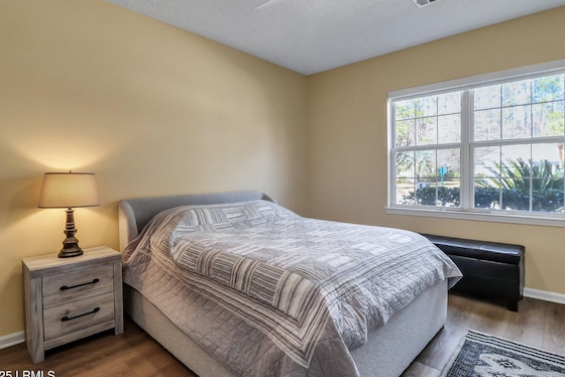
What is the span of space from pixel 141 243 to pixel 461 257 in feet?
9.28

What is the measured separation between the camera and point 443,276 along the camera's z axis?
6.83ft

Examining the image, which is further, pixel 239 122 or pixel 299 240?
pixel 239 122

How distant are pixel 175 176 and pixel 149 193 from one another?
0.29 metres

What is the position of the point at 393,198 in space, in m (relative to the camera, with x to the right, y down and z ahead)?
(1.42, 0.12, 3.80)

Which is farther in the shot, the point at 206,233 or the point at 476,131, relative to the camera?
the point at 476,131

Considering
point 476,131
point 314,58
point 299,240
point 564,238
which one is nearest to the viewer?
point 299,240

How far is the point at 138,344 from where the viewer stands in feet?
7.36

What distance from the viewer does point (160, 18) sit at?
290 centimetres

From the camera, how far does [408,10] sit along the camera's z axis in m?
2.66

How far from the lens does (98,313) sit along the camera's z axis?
2.29 meters

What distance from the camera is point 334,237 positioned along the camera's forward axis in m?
2.19

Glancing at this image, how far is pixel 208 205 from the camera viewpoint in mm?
2960

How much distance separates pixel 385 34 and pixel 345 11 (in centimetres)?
68

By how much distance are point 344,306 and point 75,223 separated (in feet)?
7.43

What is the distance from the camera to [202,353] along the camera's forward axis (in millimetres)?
1773

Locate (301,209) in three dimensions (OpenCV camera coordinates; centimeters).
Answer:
(29, 30, 454)

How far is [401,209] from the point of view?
3658 mm

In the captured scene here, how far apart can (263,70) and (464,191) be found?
2.79 meters

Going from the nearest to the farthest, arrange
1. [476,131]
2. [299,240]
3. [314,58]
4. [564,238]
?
[299,240] < [564,238] < [476,131] < [314,58]

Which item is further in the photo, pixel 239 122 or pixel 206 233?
pixel 239 122

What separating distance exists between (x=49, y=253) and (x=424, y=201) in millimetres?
3653

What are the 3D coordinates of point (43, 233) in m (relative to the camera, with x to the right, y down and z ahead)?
(-1.78, 0.33, 2.39)
